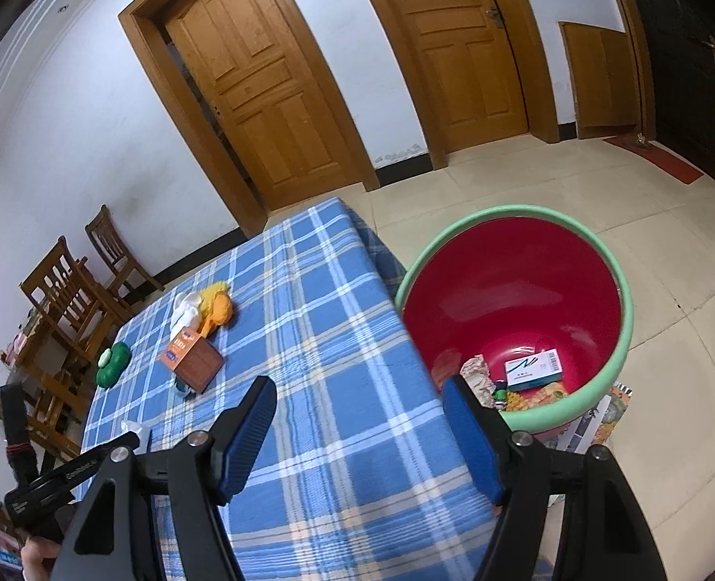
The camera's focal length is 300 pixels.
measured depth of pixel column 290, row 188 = 205 centimetres
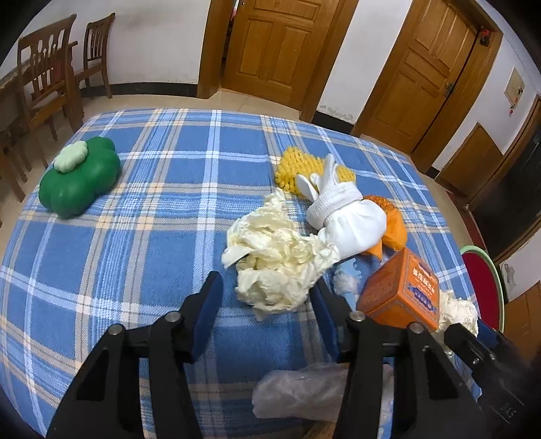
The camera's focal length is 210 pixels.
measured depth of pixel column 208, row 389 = 8 centimetres
